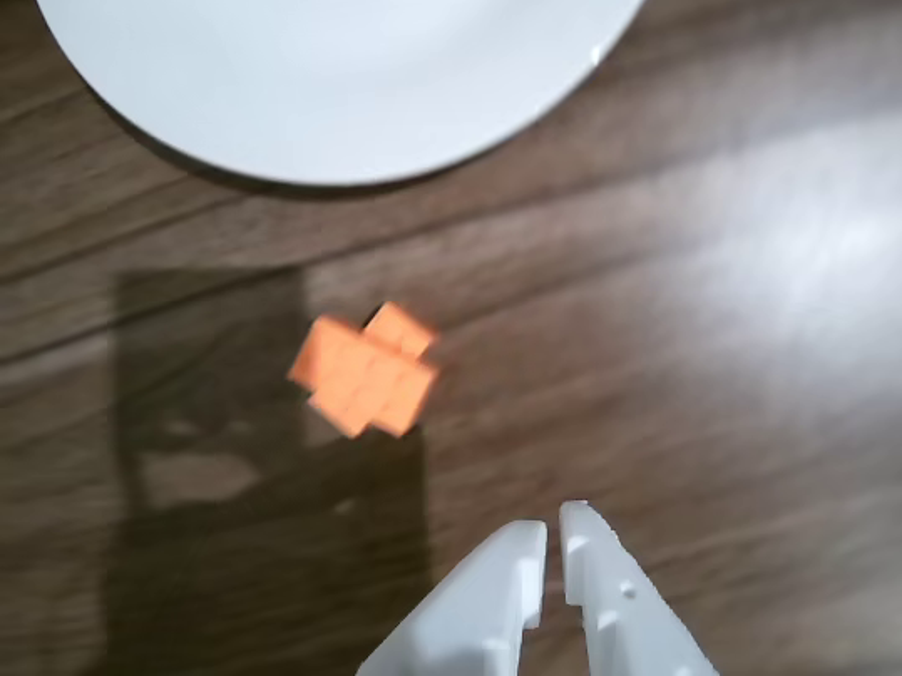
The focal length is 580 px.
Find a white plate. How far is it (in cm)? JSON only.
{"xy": [335, 7], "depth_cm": 17.6}
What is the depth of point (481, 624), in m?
0.074
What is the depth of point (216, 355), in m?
0.181
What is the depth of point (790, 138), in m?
0.166
